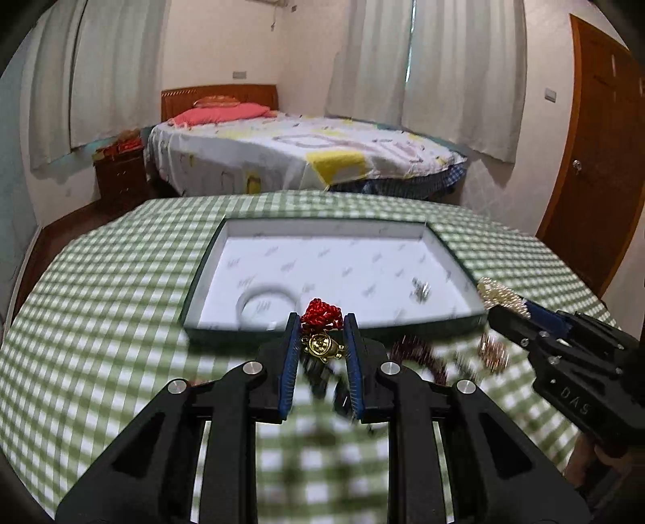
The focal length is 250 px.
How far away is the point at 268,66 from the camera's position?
223.6 centimetres

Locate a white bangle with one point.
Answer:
[266,300]

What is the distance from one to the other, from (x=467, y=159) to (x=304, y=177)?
1.491m

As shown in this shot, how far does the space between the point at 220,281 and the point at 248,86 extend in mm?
2814

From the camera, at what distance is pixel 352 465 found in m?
0.137

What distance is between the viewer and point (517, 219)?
1.365 m

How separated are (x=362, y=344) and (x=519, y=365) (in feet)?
0.853

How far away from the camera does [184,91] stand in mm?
1699

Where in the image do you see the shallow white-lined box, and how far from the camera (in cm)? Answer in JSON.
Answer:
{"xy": [456, 258], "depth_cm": 31.7}

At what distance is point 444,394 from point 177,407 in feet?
0.266

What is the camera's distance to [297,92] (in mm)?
2292

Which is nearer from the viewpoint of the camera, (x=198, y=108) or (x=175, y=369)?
(x=175, y=369)

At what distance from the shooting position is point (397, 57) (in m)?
1.365

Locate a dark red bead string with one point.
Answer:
[423, 355]

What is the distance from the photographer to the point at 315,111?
2.251 metres

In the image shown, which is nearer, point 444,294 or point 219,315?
point 219,315

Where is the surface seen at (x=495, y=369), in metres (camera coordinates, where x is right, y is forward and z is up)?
(0.187, 0.201, -0.118)

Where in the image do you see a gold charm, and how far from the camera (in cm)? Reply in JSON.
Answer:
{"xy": [322, 346], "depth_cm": 11.9}

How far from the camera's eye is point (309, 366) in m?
0.204

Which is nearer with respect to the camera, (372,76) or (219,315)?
(219,315)

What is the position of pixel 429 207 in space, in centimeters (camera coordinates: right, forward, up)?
(28.8, 61.9, 14.1)
